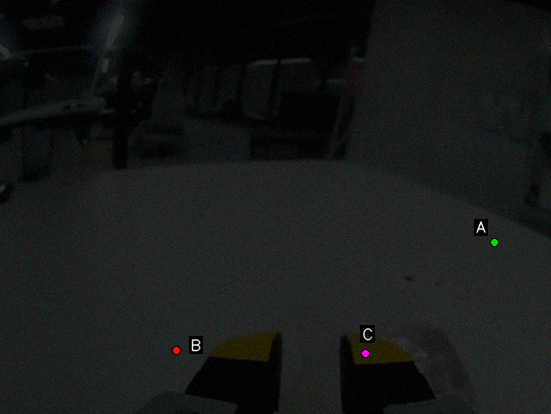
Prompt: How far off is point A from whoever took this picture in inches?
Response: 15.2 in

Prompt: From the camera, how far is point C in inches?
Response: 3.4 in

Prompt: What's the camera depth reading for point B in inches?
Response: 5.5 in

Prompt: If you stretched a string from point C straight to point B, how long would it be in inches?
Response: 4.5 in

